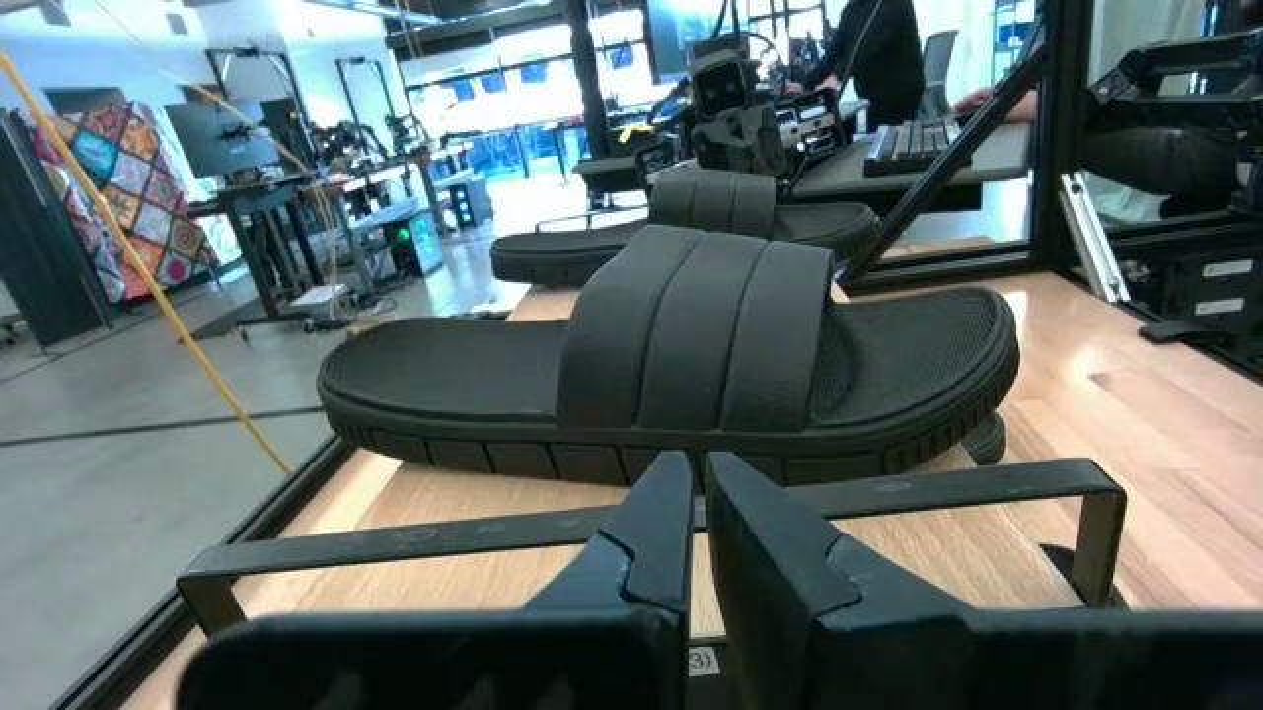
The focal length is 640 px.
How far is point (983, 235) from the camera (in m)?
0.849
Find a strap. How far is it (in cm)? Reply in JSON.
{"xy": [717, 200], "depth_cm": 37.5}
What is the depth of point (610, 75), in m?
1.247
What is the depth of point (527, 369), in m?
0.233
